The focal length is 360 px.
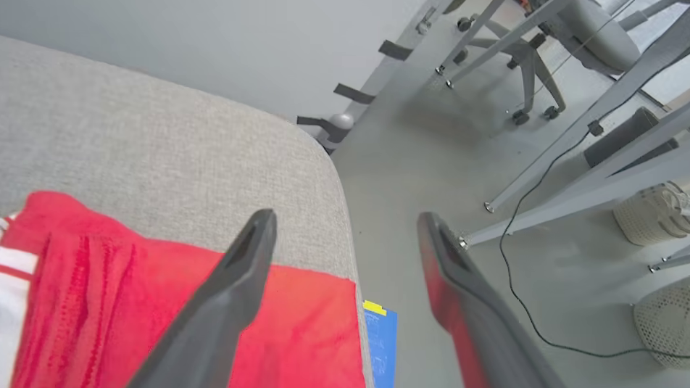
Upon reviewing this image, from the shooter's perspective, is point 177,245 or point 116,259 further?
point 177,245

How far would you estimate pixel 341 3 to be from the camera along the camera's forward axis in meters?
0.438

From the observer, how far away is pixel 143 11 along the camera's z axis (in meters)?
0.417

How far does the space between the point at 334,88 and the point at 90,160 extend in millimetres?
389

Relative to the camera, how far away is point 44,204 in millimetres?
181

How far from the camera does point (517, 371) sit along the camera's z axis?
0.206 ft

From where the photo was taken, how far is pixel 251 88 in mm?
540

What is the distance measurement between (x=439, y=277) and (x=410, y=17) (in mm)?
457

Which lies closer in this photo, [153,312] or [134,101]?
[153,312]

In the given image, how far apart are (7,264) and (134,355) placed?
78mm

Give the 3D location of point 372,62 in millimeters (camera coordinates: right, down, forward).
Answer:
(39, -192, 520)

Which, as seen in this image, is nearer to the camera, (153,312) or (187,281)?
(153,312)

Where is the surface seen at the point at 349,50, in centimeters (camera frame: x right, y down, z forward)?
(0.6, -20.2, 49.8)

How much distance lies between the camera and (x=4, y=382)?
0.506 ft

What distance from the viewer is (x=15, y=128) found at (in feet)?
0.702

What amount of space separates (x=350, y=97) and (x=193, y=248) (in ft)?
1.357

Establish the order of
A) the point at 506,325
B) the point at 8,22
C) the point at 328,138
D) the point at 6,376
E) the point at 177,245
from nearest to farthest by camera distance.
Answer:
the point at 506,325
the point at 6,376
the point at 177,245
the point at 8,22
the point at 328,138

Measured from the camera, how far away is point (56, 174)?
21.3 cm

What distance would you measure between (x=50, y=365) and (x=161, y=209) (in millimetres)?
118

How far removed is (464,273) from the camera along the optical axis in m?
0.083

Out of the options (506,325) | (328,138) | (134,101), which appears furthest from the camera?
(328,138)

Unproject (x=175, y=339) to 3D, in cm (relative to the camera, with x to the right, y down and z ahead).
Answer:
(-3.1, 2.7, 6.4)

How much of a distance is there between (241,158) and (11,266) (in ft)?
0.582
